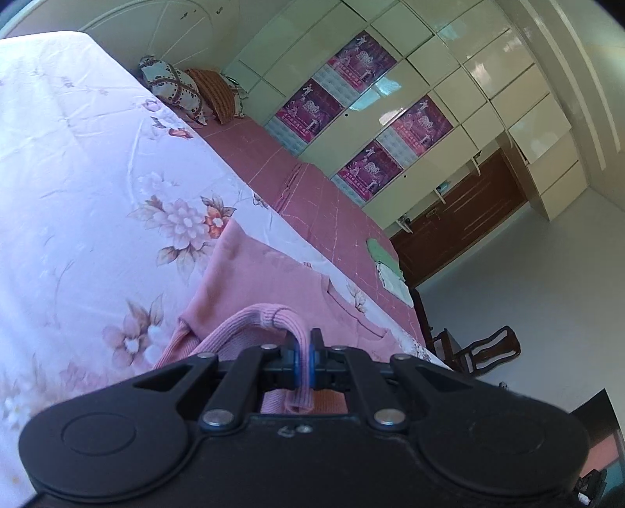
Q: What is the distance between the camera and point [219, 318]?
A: Roughly 297 mm from the viewpoint.
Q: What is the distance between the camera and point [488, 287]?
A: Roughly 2812 mm from the viewpoint.
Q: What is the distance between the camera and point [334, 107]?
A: Roughly 2169 mm from the viewpoint.
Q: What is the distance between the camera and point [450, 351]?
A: Roughly 2397 mm from the viewpoint.
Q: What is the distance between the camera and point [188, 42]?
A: Roughly 1097 mm from the viewpoint.
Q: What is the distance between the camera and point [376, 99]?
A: Roughly 2094 mm from the viewpoint.
